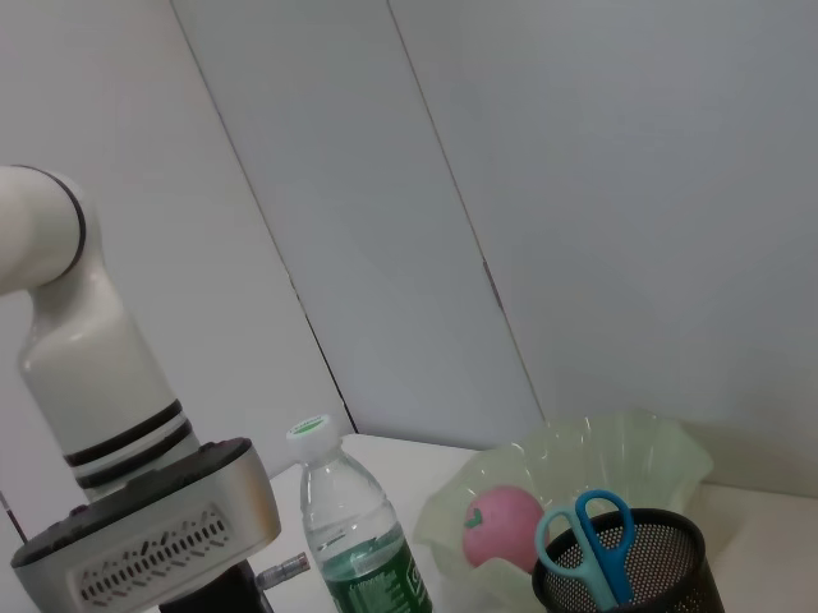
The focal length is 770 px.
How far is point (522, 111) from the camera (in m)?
0.580
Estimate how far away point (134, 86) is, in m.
0.907
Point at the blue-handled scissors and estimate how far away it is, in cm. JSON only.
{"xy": [601, 571], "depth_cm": 37.8}
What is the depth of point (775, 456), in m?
0.538
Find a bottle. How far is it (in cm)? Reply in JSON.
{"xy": [353, 530], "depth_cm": 49.1}
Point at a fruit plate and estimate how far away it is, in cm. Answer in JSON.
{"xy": [637, 454], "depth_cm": 60.2}
